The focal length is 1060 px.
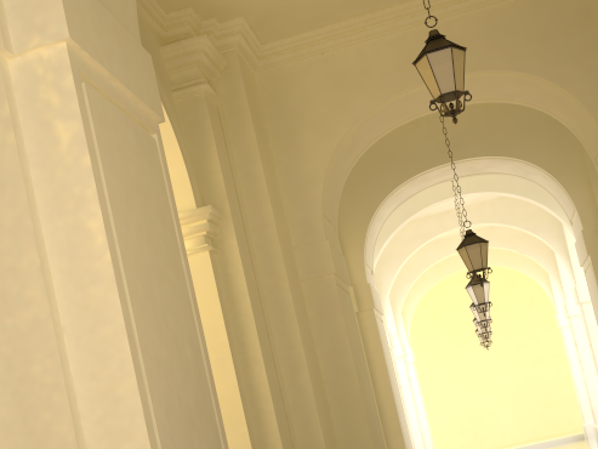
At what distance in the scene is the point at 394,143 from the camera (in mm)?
18131

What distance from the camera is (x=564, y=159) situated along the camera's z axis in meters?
17.6

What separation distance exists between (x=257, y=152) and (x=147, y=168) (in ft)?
22.4

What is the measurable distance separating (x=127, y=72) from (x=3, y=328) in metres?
1.76

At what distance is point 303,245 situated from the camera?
13481 mm

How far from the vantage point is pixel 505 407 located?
126 ft

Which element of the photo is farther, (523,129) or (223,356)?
(523,129)

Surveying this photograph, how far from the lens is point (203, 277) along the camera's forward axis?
11447mm

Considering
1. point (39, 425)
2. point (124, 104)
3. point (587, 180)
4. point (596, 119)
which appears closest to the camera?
point (39, 425)

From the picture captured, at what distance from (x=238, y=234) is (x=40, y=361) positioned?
7.25m

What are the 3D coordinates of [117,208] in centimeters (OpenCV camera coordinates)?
(-88, -7, 520)

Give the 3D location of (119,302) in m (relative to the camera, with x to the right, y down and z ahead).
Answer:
(-0.82, 0.36, 4.86)

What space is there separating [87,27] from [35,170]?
0.83m

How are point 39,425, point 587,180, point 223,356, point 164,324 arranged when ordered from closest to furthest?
point 39,425, point 164,324, point 223,356, point 587,180

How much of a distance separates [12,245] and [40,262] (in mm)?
158

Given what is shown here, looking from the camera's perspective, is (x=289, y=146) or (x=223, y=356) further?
(x=289, y=146)

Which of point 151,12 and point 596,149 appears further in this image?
point 596,149

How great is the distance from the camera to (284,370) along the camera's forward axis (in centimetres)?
1225

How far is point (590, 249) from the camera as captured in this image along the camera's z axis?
678 inches

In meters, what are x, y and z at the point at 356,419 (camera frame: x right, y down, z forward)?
(0.71, 2.41, 12.99)

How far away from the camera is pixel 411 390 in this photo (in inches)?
1184

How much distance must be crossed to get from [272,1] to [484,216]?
1511cm

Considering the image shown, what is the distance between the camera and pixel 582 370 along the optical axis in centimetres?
2932
